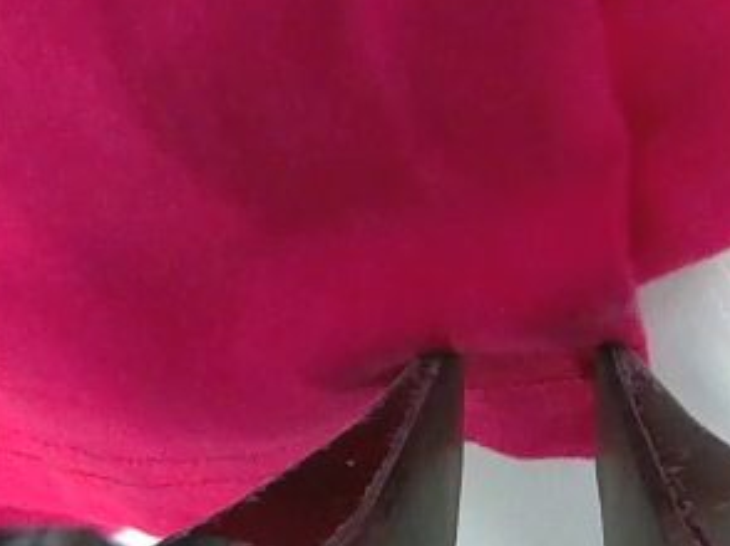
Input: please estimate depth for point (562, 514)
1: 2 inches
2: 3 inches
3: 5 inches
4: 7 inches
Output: 4: 7 inches
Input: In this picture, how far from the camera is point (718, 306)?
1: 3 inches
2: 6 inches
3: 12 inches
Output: 2: 6 inches
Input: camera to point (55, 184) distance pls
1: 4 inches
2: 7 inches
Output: 2: 7 inches
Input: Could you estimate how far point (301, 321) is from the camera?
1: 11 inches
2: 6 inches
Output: 2: 6 inches
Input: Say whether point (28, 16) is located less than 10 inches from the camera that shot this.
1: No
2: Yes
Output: 2: Yes
